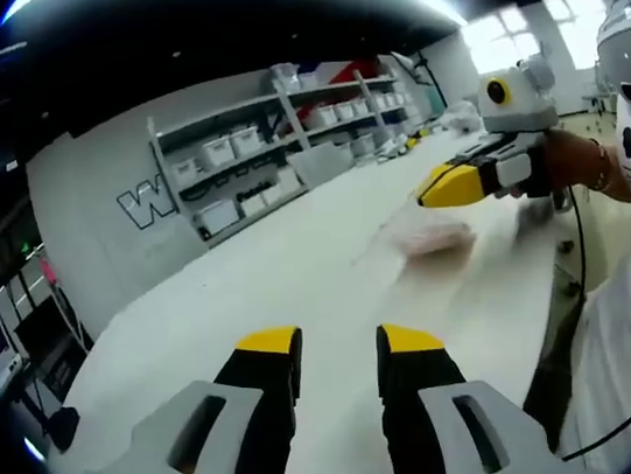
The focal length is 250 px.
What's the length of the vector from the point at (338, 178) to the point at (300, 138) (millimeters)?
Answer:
about 1817mm
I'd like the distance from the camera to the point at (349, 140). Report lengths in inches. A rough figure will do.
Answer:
about 158in
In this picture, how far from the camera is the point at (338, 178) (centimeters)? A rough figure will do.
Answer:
about 151cm
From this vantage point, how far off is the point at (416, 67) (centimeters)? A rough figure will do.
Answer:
about 173cm
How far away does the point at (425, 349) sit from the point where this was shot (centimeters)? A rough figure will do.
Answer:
about 8cm
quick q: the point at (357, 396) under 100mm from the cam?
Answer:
nope
